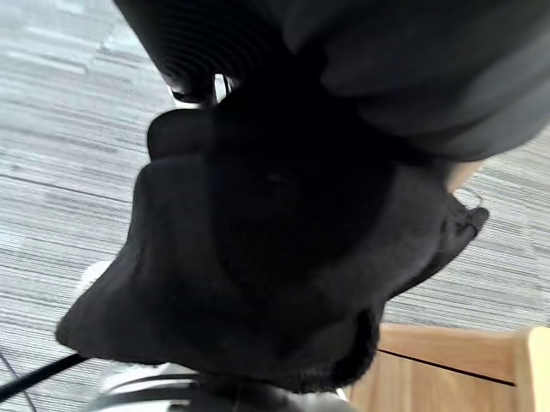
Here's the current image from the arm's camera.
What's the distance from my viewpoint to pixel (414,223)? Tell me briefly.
6.4 cm from the camera.
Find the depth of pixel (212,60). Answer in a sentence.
It's 7.0 cm away.
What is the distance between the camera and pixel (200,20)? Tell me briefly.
Approximately 6.1 cm.
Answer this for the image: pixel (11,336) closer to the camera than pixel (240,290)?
No.
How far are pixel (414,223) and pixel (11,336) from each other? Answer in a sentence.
I'd say 77.3 cm.
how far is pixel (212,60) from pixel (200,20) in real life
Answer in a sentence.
My estimate is 1.0 cm.
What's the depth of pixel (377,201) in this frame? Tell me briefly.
Approximately 6.3 cm.
